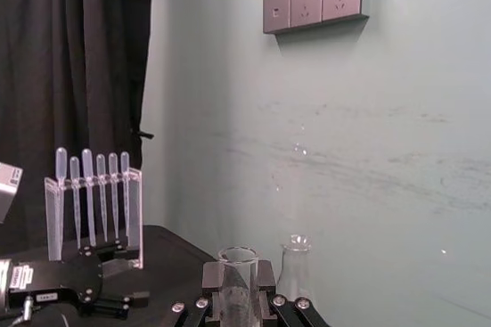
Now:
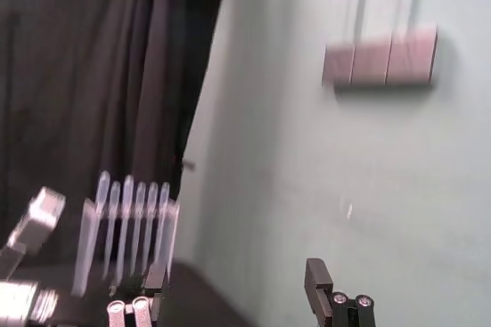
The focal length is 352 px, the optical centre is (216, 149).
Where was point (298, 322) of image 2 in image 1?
hidden
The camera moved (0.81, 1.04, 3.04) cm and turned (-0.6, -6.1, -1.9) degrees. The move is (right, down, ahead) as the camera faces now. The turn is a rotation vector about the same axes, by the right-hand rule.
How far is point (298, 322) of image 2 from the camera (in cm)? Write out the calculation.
Same point in image 1: hidden, so can't triangulate
Depth by eye ≈ 98.3 cm
